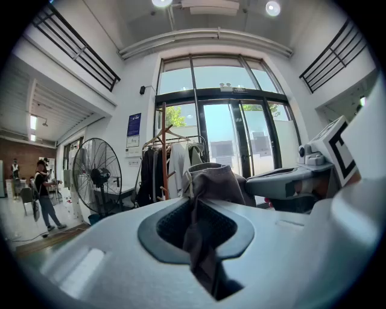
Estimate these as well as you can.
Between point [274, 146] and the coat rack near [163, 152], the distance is 2.19 m.
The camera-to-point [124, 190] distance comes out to 1.15 m.
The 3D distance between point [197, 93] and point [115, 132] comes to 1.93 m.
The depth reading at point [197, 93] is 1.75 m.
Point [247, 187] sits 0.13 m from the camera.
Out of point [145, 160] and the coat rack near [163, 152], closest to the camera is the coat rack near [163, 152].
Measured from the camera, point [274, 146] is 1.57 m away.
